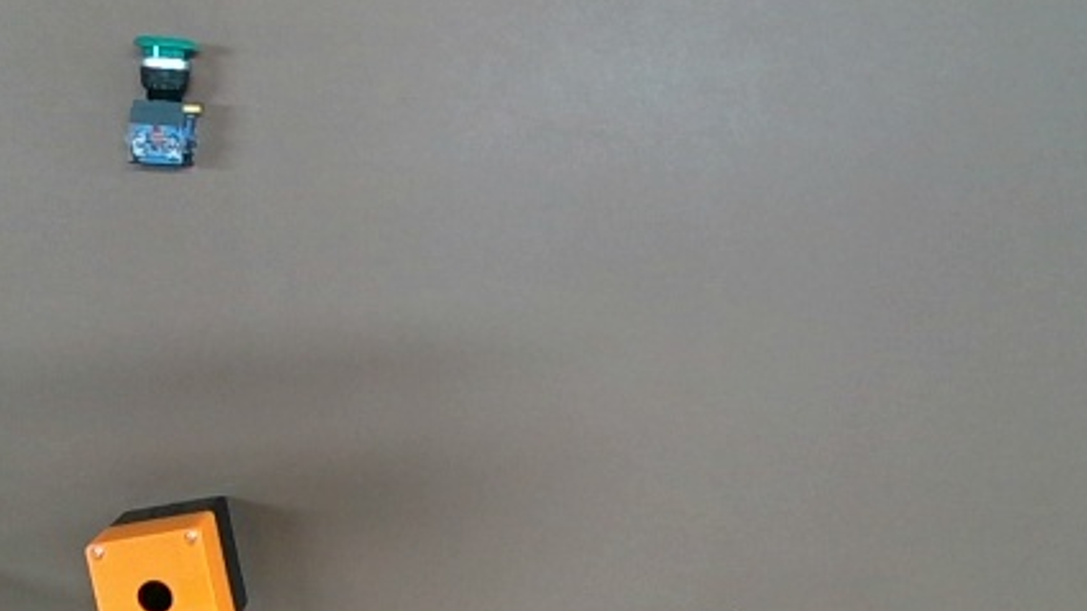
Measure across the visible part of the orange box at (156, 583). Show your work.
Real size ≈ 8.7 cm
Opposite edges: (95, 594), (238, 570)
Size in the image = √((238 − 95)² + (594 − 570)²) = 145 px
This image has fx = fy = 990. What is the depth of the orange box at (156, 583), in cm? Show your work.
Depth = focal length × real size ÷ size in the image = 990 × 8.7 ÷ 145 = 59.4 cm
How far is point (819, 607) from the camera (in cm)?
65.6
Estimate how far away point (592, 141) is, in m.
0.628
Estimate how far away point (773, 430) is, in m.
0.645
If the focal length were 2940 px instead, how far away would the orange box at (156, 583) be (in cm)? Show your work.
Depth = focal length × real size ÷ size in the image = 2940 × 8.7 ÷ 145 = 176.4 cm
